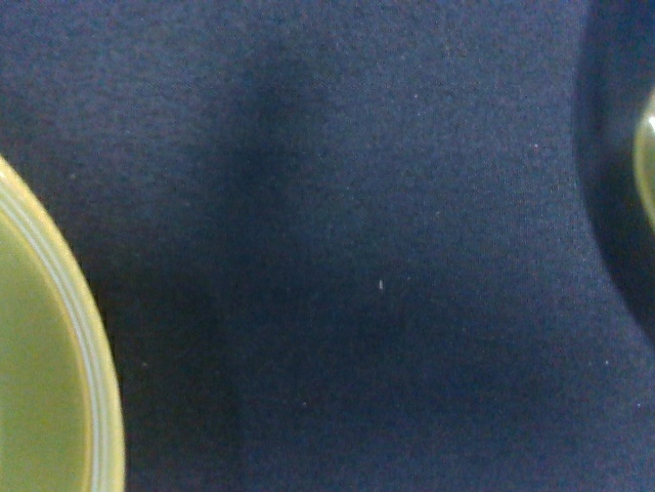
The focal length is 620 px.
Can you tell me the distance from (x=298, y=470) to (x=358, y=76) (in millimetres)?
96

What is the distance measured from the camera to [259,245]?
0.151 m

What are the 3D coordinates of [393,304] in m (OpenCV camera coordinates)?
(0.016, 0.014, 0.150)

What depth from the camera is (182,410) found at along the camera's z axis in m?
0.151

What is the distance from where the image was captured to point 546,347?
14.9cm

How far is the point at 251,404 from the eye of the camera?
0.494 feet

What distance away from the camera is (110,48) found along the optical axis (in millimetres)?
152

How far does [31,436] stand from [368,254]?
9.1 cm

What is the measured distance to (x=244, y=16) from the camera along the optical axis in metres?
0.151

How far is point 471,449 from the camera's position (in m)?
0.150

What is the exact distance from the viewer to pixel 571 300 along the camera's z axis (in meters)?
0.149

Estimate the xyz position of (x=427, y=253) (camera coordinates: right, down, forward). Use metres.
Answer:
(0.024, 0.002, 0.150)

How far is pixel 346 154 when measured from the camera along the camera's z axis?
15.0 centimetres

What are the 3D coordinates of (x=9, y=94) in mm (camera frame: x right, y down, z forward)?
(-77, -37, 152)

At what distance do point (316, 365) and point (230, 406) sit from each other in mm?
23

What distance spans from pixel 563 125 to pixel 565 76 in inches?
0.46

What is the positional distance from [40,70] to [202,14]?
4.1 cm

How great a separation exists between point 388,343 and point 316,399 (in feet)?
0.072
